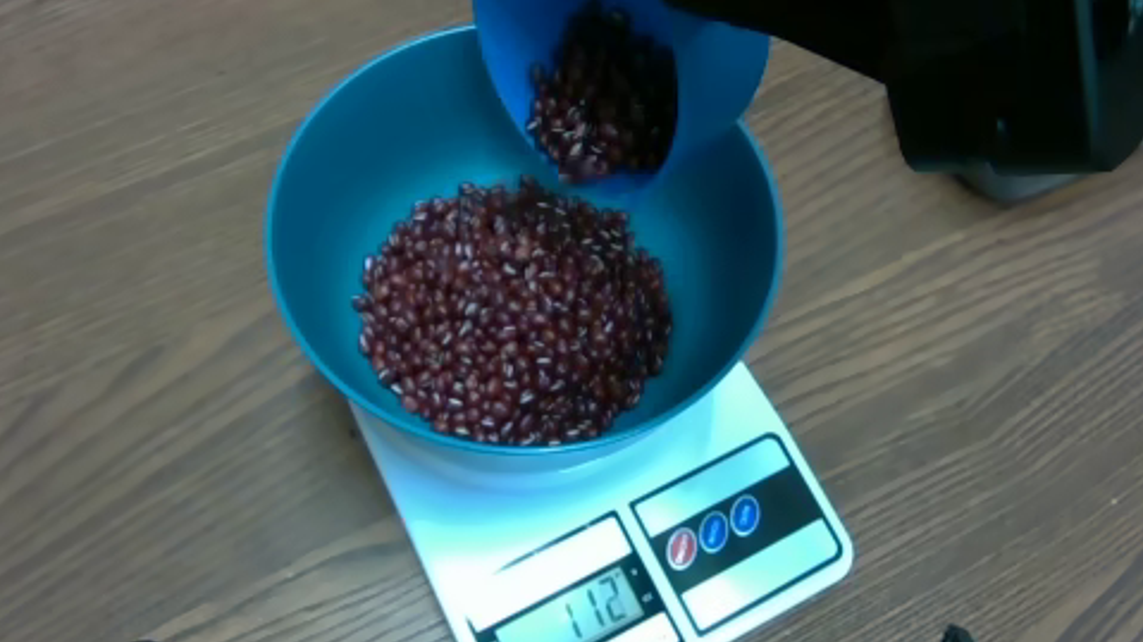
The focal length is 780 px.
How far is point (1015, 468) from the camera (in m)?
0.33
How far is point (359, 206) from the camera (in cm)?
29.2
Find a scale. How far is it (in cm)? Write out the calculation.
Position in the image: (736, 449)
Endpoints: (430, 585), (784, 424)
Apparent span = sqrt((784 - 430)^2 + (585 - 424)^2) = 389 px
Real span: about 15.2 cm
Distance = focal length * real span / apparent span = 780 * 15.2 / 389 = 30.5 cm
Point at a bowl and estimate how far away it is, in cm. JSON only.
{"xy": [311, 223], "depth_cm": 26.8}
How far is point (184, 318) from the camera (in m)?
0.34
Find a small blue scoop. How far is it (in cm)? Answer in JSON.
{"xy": [616, 79], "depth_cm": 21.7}
